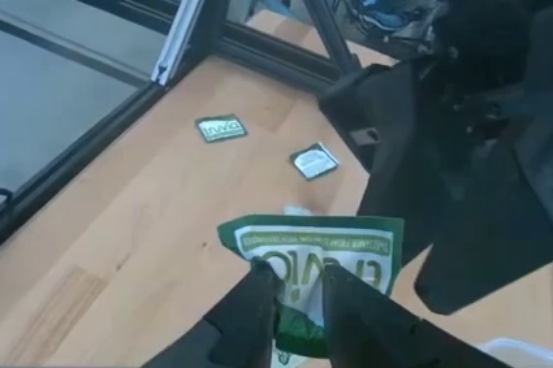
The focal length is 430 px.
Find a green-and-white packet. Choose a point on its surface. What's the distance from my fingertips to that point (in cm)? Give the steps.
Where the fingertips would meet: pixel (298, 297), depth ≈ 10.9 cm
Green-and-white packet: pixel (298, 243), depth ≈ 10.8 cm
Forward = object depth - fingertip depth = 10.8 - 10.9 = -0.1 cm
Right of the fingertips ≈ 0.0 cm
Down from the fingertips ≈ -1.4 cm
Straight-line distance = √(forward² + right² + down²) = √((-0.1)² + 0.0² + (-1.4)²) = 1.4 cm
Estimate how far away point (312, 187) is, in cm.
45.4
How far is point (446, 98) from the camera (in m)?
0.14
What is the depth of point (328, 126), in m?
0.53
